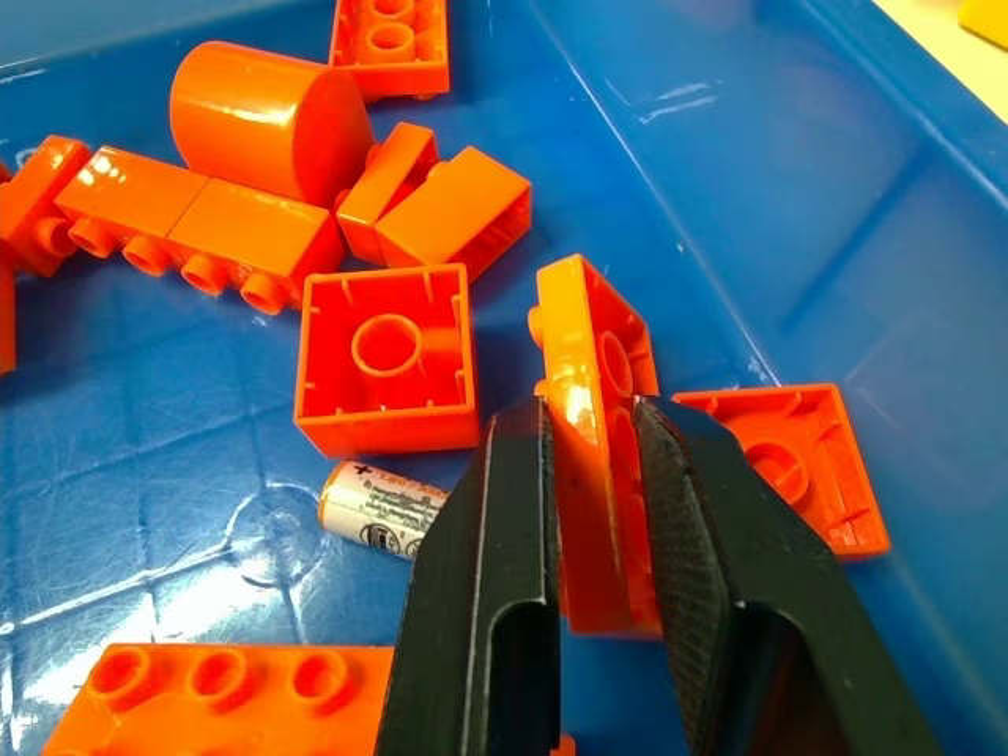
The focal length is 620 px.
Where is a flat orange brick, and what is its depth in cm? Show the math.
Location: (596, 353)
Edges: (586, 261), (614, 633)
Size in pixels = √((614 − 586)² + (633 − 261)²) = 373 px
Actual size ≈ 6.3 cm
Distance = focal length × actual size / size in pixels = 620 × 6.3 / 373 = 10.5 cm
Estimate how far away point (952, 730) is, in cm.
10.2
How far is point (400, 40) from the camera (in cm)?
17.2
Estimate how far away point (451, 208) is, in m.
0.136
